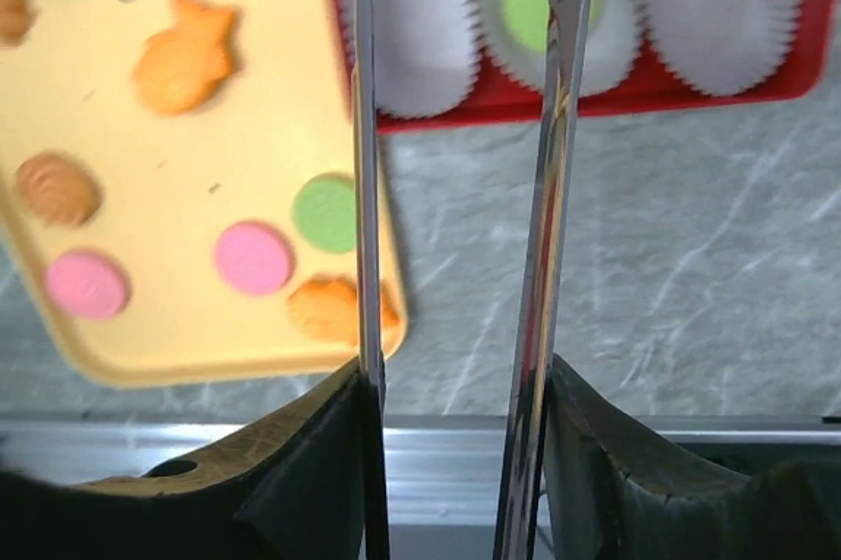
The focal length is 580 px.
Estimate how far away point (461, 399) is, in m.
0.38
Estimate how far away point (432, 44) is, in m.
0.29
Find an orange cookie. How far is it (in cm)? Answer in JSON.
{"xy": [183, 66], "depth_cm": 28.0}
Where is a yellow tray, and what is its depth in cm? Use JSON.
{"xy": [215, 165], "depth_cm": 31.5}
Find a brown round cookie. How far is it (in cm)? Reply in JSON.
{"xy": [60, 193], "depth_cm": 31.2}
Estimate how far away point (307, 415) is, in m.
0.10
